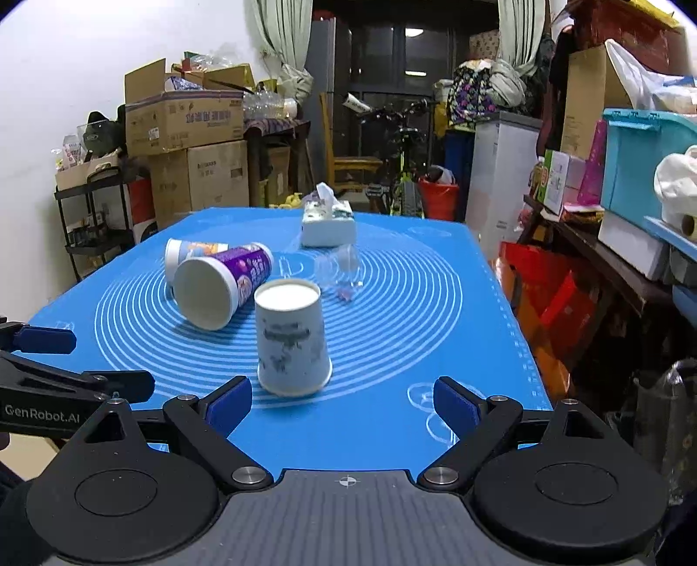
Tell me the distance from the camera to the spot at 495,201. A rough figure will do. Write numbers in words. one hundred thirty-eight centimetres
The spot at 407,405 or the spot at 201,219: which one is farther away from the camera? the spot at 201,219
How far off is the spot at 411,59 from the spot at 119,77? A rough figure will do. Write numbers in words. two hundred fifty-nine centimetres
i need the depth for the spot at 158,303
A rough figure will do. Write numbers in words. thirty-six centimetres
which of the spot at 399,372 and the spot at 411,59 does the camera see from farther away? the spot at 411,59
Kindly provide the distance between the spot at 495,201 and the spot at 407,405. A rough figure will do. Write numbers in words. one hundred forty-three centimetres
